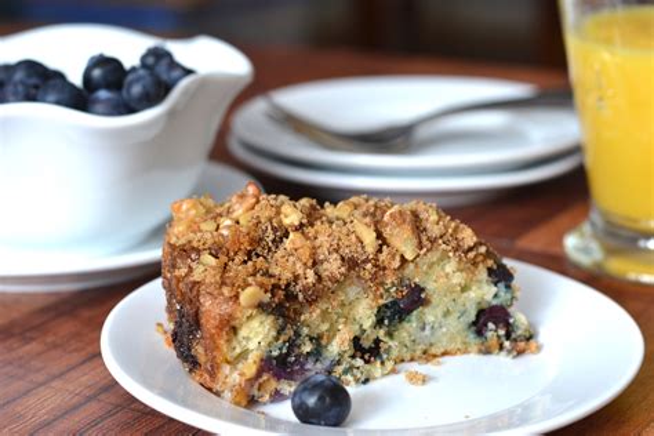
The white dessert plate near column 404, row 182 length in cm? -> 14.7
longest dimension the stack of white plate near column 432, row 151
I need it in cm. -> 15.9
